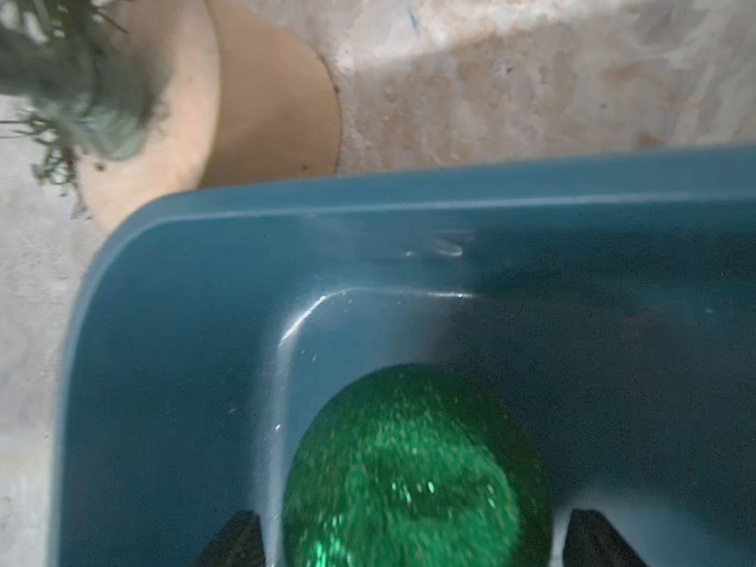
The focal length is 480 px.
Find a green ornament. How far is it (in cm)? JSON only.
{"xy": [416, 491], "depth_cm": 8.8}
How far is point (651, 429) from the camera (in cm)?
11.3
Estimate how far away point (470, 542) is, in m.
0.085
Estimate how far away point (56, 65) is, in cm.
12.3
